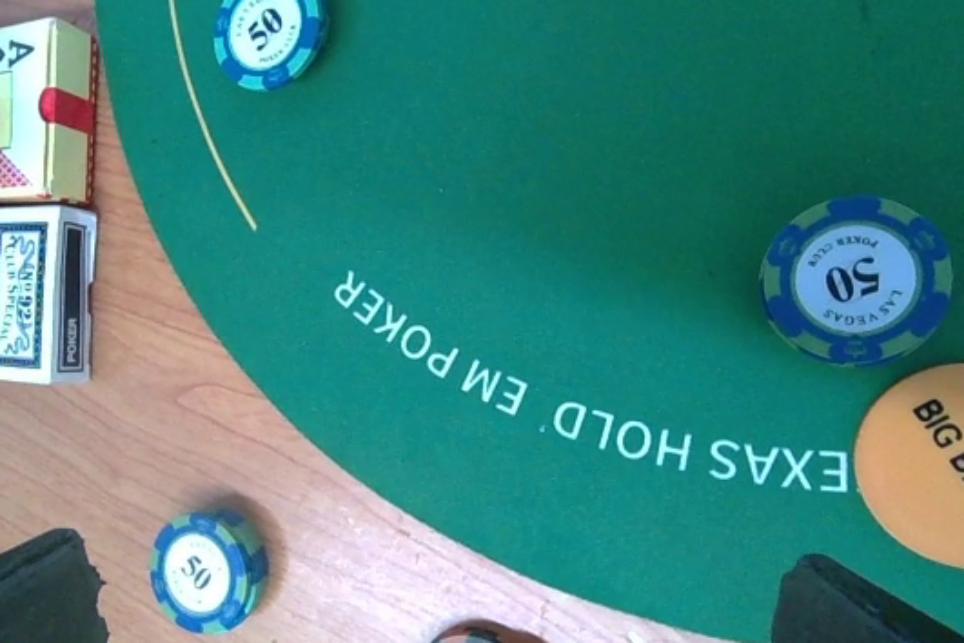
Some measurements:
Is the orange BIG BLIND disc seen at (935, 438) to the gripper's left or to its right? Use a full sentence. Measured against the claw, the orange BIG BLIND disc seen at (935, 438) lies right.
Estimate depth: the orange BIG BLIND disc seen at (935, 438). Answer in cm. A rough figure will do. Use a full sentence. The range from the camera to the orange BIG BLIND disc seen at (935, 438) is 17 cm.
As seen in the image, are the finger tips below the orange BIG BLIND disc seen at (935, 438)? Yes.
